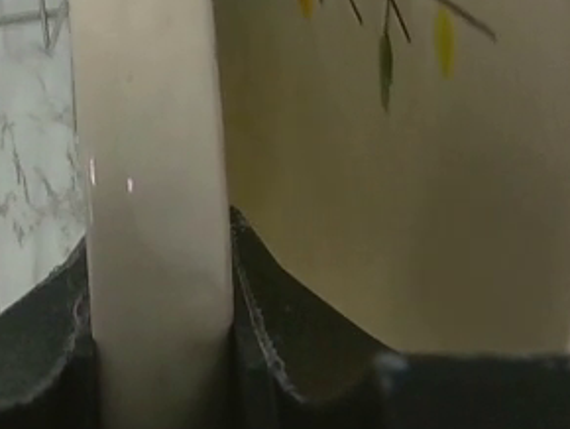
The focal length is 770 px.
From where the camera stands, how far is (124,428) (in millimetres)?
88

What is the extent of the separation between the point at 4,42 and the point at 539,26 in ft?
0.785

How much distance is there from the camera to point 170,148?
0.083m

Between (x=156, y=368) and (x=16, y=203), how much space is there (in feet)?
0.737

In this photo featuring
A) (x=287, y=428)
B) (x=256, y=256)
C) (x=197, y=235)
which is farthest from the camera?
(x=256, y=256)

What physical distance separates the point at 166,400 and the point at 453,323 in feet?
0.206

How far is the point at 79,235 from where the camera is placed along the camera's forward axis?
0.296m

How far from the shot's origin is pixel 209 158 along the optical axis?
8.4cm

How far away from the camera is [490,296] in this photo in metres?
0.128

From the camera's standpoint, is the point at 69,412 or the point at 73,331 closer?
the point at 69,412

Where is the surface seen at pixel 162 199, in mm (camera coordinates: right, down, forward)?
(-13, -2, 83)

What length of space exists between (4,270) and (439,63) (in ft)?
0.702

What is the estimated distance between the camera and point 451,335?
0.448 ft

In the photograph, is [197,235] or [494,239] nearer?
[197,235]

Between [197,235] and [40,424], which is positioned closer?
[40,424]

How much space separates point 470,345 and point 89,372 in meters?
0.075

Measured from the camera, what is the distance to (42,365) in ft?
0.244

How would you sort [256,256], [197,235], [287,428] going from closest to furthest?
[287,428] < [197,235] < [256,256]

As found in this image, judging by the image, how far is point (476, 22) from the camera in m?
0.120

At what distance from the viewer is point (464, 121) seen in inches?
4.99

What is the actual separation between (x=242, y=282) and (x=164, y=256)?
2.1 centimetres

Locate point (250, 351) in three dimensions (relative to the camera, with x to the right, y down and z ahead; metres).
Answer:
(-0.004, 0.014, 0.082)

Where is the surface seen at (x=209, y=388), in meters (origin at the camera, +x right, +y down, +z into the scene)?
(-0.009, 0.019, 0.090)
